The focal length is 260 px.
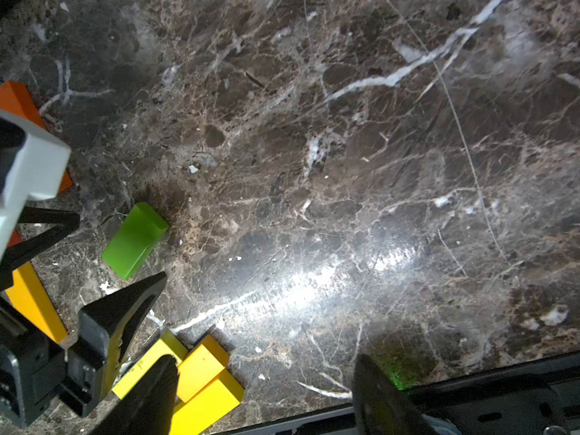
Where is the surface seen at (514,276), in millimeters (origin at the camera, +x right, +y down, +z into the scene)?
(155, 38, 199)

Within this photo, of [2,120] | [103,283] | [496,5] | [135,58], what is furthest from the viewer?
[103,283]

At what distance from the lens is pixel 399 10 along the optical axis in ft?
0.563

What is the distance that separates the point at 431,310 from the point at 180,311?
21.1 cm

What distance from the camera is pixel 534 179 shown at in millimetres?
186

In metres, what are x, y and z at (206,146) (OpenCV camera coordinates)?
(-0.067, -0.053, 0.199)

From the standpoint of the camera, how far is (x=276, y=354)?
231mm

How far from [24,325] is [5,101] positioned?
193 mm

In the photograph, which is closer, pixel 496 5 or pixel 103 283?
pixel 496 5

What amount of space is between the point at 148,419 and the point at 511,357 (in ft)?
0.824

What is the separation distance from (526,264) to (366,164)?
0.126 meters

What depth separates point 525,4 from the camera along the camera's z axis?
0.167m

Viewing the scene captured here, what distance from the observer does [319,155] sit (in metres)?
0.193

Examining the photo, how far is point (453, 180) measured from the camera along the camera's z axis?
0.190 meters

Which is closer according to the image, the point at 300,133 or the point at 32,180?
the point at 32,180

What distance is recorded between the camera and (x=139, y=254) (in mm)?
205

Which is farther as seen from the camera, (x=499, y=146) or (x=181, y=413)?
(x=181, y=413)

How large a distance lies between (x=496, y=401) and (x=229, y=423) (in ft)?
0.730

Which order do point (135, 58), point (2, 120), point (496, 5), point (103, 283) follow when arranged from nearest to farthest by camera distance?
1. point (2, 120)
2. point (496, 5)
3. point (135, 58)
4. point (103, 283)

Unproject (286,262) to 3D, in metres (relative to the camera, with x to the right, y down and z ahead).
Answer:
(-0.004, 0.034, 0.213)

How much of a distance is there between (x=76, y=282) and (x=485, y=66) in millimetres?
372

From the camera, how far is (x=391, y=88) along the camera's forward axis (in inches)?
7.13

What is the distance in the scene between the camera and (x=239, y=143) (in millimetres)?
197
